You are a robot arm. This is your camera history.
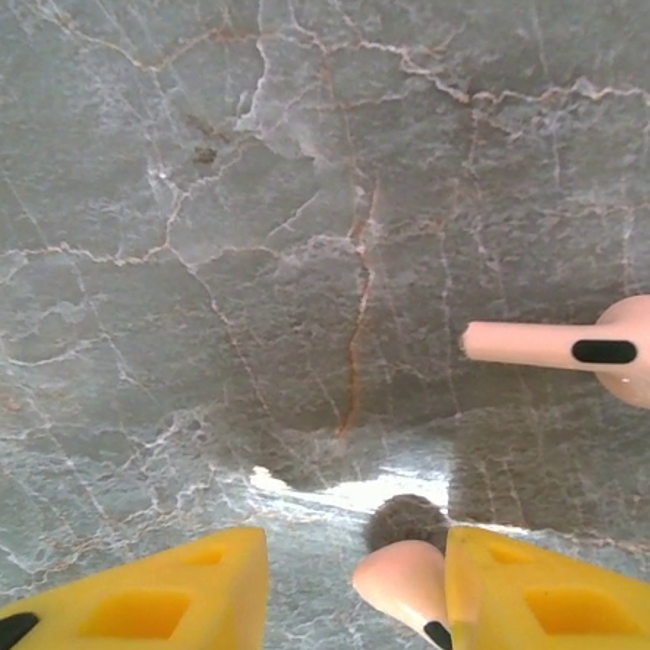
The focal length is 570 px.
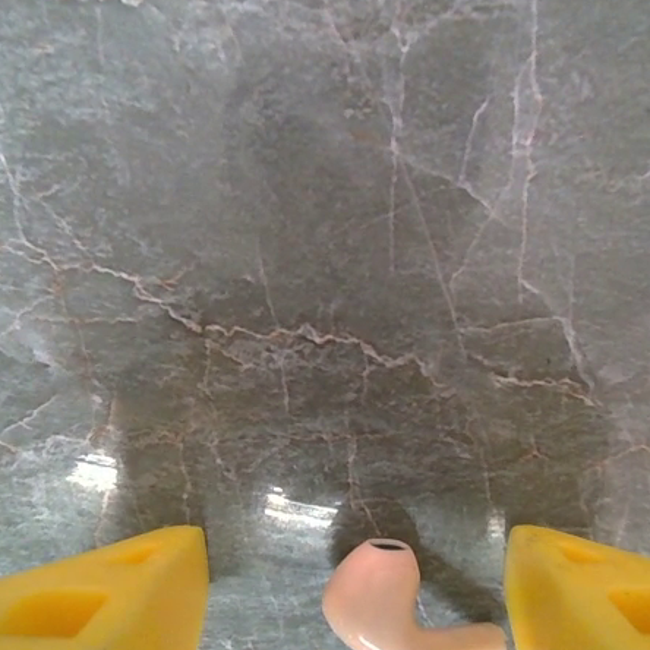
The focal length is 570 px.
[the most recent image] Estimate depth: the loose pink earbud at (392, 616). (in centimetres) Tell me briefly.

Maybe 8.6 cm.

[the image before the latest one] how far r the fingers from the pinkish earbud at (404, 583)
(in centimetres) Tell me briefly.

Something like 1.3 cm.

